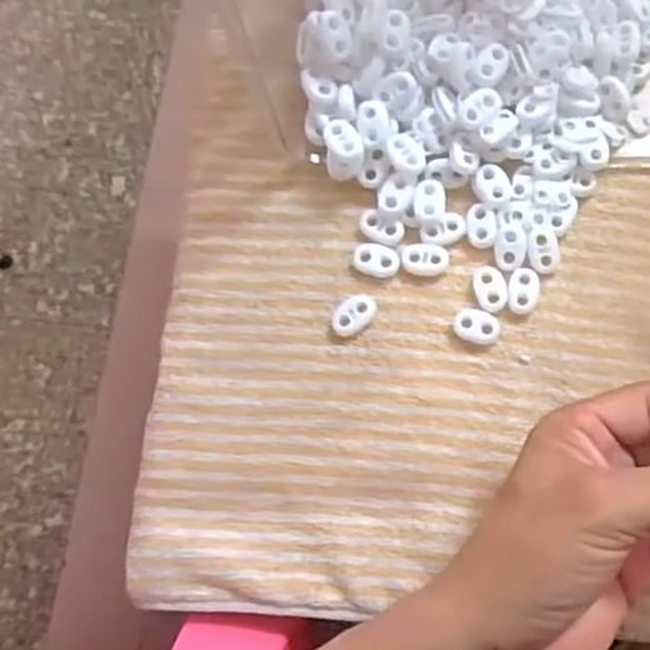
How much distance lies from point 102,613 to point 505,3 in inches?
31.77

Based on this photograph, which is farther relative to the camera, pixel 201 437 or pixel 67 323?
pixel 67 323

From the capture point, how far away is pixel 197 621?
1.189 feet

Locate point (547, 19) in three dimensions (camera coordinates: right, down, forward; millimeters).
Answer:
(108, -148, 357)

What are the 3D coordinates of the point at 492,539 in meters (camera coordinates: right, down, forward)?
(0.060, 0.076, 0.266)

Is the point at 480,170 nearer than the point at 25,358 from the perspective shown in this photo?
Yes

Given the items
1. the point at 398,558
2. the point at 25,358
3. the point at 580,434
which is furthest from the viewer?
the point at 25,358

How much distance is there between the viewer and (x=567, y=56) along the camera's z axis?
1.163 ft

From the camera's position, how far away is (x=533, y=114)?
35.6 cm

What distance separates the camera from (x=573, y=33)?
35.4 cm

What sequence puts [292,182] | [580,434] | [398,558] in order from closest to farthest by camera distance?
1. [580,434]
2. [398,558]
3. [292,182]

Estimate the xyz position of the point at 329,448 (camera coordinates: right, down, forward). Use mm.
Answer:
(4, 57, 361)

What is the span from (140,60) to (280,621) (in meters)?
0.84

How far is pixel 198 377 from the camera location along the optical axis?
0.38m

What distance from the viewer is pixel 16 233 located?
997 mm

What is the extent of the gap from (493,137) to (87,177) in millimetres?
747

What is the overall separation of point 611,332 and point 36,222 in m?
0.81

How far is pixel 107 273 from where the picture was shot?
98.3 cm

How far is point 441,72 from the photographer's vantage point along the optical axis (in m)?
0.37

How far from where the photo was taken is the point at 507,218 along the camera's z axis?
36.0cm

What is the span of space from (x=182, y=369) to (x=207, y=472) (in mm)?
50

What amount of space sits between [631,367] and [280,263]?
0.18 metres
